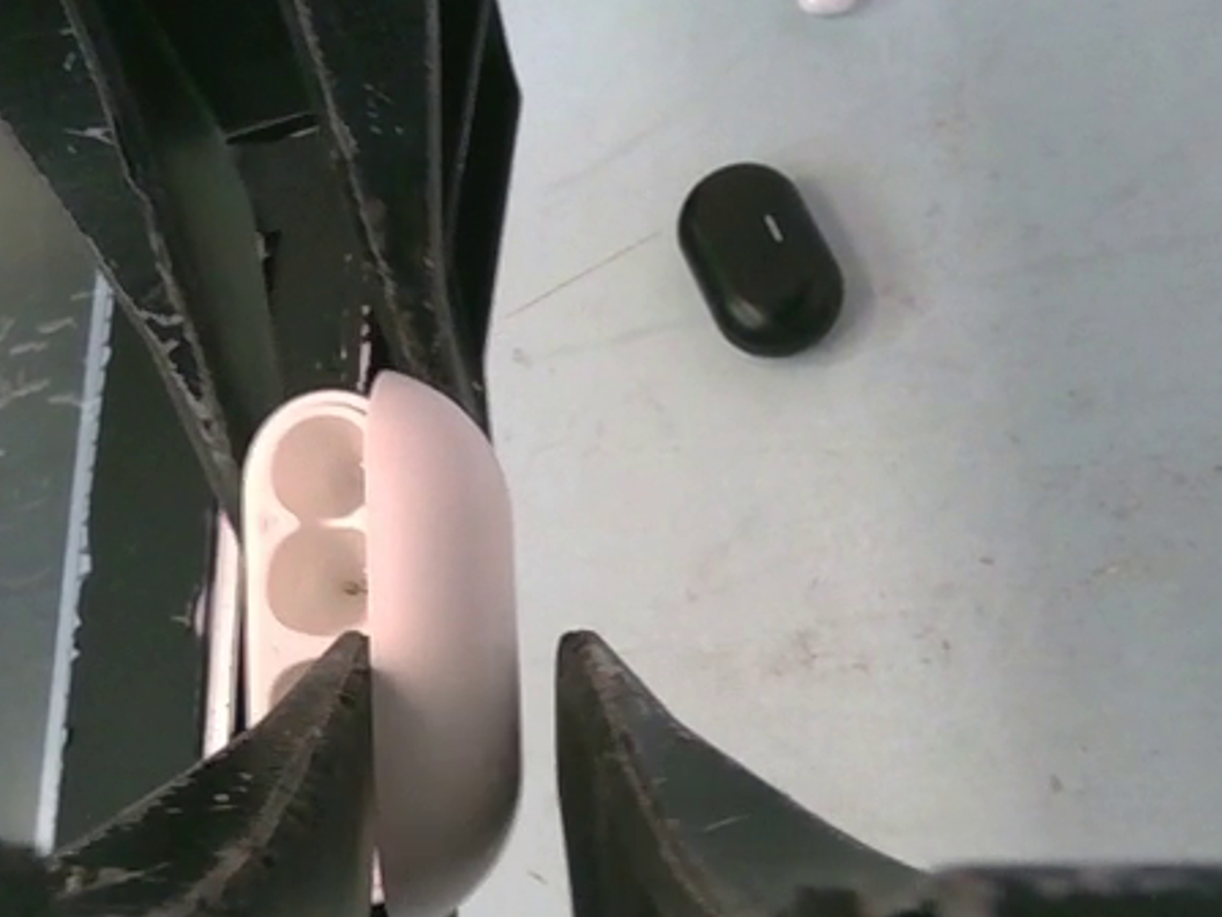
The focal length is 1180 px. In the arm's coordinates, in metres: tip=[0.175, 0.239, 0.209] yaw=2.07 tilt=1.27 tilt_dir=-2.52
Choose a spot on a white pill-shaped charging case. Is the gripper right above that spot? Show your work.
White pill-shaped charging case: pixel (377, 492)
Where the gripper would land: (465, 655)
Gap right in the picture ≈ 0.000 m
Gap up in the picture ≈ 0.014 m
Picture right, in the arm's axes = (cos(yaw), sin(yaw)) = (cos(2.07), sin(2.07)) = (-0.479, 0.878)
Picture up, in the arm's axes = (-sin(yaw), cos(yaw)) = (-0.878, -0.479)
Move = gap right * picture right + gap up * picture up = 0.000 * (-0.479, 0.878) + 0.014 * (-0.878, -0.479) = (-0.012, -0.007) m
Goal = tip + move = (0.175, 0.239) + (-0.012, -0.007) = (0.163, 0.232) m
Length of the move = sqrt((-0.012)^2 + (-0.007)^2) = 0.014 m
Lined up (within 0.02 m)? 0.014 < 0.02, so yes
